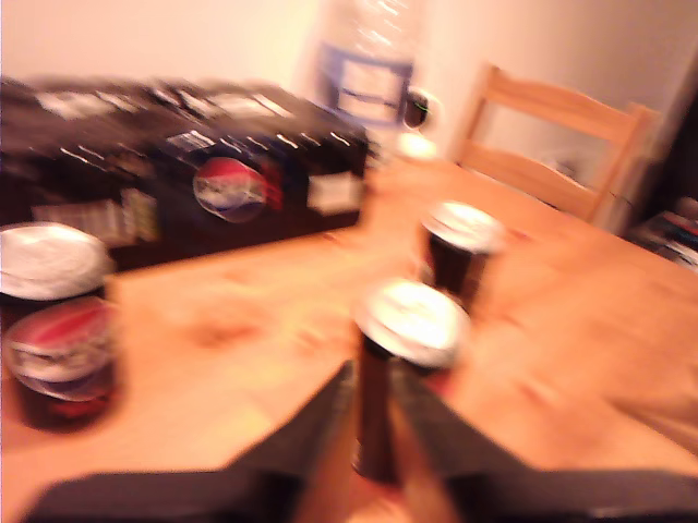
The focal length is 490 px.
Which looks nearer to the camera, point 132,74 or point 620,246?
point 132,74

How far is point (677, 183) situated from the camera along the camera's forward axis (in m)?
1.76

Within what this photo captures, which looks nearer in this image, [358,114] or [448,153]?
[358,114]

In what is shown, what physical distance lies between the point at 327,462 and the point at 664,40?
1.81 metres

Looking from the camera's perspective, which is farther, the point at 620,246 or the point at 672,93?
the point at 672,93

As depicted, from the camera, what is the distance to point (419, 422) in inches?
3.74

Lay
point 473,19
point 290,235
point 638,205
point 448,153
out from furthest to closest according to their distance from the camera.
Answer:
point 638,205 > point 448,153 > point 473,19 > point 290,235

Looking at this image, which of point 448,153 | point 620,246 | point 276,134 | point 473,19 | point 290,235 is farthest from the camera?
point 448,153

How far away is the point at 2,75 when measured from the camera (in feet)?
1.83

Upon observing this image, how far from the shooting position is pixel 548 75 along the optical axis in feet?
3.96

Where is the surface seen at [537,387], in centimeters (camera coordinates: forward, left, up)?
(40.8, -14.9, -9.9)

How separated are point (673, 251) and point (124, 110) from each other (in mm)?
1720

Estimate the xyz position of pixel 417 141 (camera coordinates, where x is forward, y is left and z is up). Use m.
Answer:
(0.892, -0.110, 0.229)

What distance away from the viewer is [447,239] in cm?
38.7

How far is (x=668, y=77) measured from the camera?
1.61 metres

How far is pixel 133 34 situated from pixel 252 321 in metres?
0.44

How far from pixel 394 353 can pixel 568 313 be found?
334 mm

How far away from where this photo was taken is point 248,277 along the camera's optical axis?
0.48m

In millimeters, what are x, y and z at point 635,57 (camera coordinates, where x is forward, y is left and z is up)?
(1416, -798, 602)

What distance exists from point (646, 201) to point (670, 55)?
0.46 m

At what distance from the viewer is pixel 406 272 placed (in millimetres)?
535

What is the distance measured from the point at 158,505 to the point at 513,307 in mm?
492

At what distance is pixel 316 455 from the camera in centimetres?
8.4
